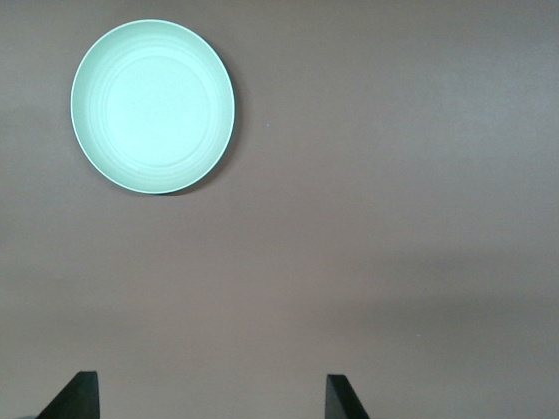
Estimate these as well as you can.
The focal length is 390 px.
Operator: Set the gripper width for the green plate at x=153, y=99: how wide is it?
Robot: 0.227 meters or so.
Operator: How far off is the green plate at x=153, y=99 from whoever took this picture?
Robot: Its depth is about 0.542 meters.
